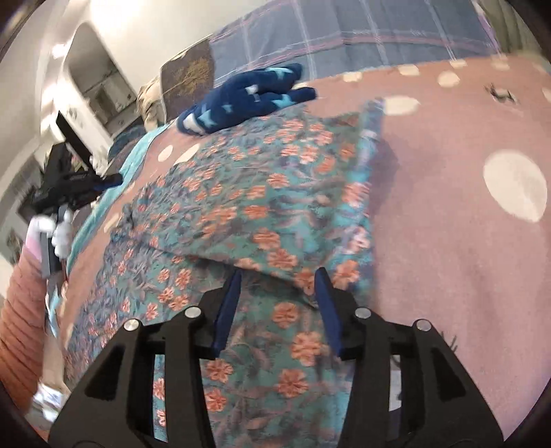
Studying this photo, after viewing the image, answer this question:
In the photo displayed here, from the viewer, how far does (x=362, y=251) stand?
119 millimetres

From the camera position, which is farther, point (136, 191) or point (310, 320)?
point (136, 191)

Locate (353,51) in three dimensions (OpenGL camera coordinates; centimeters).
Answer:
(30.2, 65.2, -58.8)

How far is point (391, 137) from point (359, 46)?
74.6 centimetres

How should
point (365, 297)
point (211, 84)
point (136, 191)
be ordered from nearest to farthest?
point (365, 297) < point (136, 191) < point (211, 84)

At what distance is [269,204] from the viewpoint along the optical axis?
0.17 metres

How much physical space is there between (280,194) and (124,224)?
1.031ft

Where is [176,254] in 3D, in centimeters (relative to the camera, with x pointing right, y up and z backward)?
(-10.6, -3.8, -20.4)

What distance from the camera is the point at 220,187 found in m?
0.24

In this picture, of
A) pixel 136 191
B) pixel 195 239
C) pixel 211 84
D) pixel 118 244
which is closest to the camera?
pixel 195 239

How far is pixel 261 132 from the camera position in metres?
0.30

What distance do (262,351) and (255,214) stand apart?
105mm

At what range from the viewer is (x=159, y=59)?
108.2 cm

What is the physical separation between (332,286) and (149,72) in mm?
1959

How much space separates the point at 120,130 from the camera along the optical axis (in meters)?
2.67

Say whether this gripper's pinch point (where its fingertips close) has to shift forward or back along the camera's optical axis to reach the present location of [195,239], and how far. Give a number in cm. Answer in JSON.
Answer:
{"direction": "forward", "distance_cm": 6.7}

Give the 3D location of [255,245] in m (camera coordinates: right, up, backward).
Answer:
(-0.015, -0.019, -0.153)

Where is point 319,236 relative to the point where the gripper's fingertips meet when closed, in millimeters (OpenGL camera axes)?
(28, 25, -10)

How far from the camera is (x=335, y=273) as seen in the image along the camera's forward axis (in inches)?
4.64

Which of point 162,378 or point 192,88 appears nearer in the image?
point 162,378

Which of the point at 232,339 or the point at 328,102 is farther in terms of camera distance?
the point at 328,102

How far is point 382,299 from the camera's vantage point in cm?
9.8

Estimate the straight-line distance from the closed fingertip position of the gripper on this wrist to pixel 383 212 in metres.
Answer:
0.08

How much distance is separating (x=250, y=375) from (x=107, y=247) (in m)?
0.35

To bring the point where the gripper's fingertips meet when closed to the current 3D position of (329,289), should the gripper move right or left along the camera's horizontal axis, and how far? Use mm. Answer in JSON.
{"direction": "right", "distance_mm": 24}

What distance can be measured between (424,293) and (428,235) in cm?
3.7

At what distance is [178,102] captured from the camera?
1.09 metres
